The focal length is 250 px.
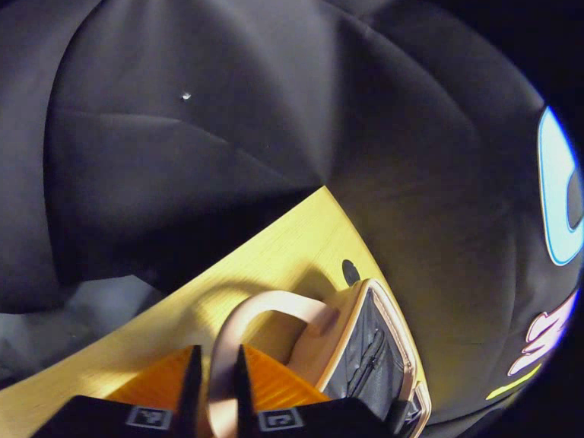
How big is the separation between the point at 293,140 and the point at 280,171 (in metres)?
0.077

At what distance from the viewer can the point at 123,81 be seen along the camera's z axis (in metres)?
0.202

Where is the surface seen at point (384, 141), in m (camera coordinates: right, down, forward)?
(0.149, -0.135, 0.345)

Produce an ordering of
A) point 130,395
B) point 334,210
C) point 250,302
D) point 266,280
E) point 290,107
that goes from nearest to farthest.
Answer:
point 130,395
point 250,302
point 266,280
point 290,107
point 334,210

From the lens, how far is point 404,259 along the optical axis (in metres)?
0.435

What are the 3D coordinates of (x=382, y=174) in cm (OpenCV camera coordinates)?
(15.4, -8.3, 38.3)

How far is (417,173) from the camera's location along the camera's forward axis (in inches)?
13.34

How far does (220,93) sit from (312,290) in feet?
1.033

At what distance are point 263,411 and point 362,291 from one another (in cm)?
17.3

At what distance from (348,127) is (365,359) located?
14.47 inches

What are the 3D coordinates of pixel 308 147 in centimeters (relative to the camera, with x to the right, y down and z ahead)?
(3.3, -13.6, 40.3)

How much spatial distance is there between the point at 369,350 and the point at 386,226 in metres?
0.264

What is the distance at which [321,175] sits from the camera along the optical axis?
1.521 ft

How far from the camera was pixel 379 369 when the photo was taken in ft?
0.736

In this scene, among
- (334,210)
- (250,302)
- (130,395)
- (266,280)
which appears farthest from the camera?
(334,210)

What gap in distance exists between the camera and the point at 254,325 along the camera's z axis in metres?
0.185

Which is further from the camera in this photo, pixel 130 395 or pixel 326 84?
pixel 326 84

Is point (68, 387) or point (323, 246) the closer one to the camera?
point (68, 387)

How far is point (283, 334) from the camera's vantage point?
203 millimetres

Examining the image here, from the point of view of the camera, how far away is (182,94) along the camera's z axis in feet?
0.882

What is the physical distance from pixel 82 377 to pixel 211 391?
3.13 inches

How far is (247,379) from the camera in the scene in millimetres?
88

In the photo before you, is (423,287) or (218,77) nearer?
(218,77)
